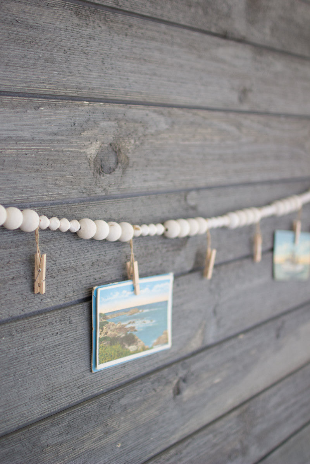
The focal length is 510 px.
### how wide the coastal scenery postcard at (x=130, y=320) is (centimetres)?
13.8 cm

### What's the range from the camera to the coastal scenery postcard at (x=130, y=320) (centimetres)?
55.7 cm

